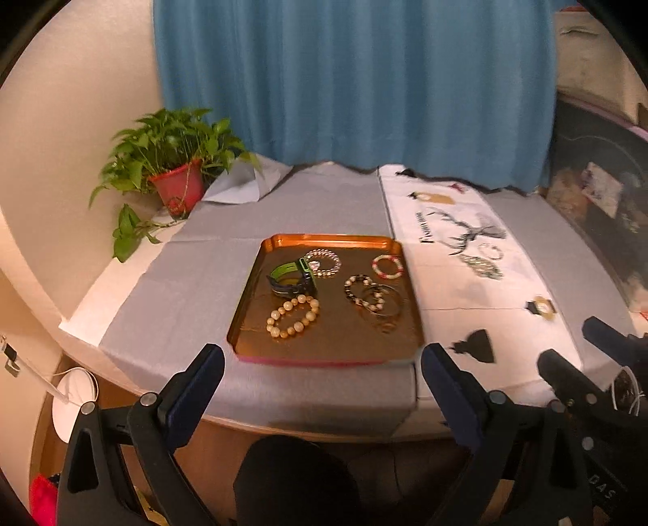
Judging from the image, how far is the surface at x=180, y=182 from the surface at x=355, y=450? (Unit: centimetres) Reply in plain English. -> The surface at x=180, y=182 and the surface at x=355, y=450 are 87 cm apart.
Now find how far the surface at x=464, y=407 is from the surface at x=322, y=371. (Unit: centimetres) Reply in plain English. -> Taking depth into account, the surface at x=322, y=371 and the surface at x=464, y=407 are 23 cm apart.
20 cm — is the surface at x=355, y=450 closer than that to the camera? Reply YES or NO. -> NO
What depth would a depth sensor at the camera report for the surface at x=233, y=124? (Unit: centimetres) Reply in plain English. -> Measured from the camera, the surface at x=233, y=124 is 63 cm away.
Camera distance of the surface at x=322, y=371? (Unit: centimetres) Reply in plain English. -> The depth of the surface at x=322, y=371 is 28 cm.
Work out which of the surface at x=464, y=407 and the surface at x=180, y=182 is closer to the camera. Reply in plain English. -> Looking at the surface at x=464, y=407 and the surface at x=180, y=182, what sits nearer the lens is the surface at x=464, y=407.
